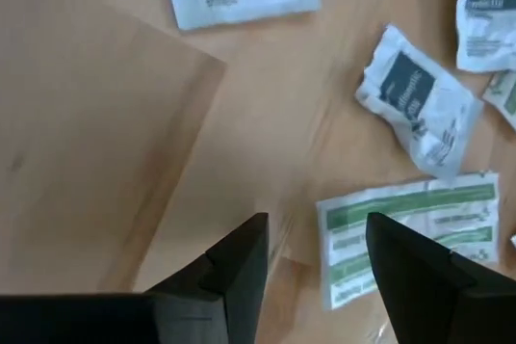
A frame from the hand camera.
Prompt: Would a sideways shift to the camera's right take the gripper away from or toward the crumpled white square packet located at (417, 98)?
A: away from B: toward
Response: B: toward

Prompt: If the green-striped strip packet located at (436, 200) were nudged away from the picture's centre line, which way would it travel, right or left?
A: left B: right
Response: B: right

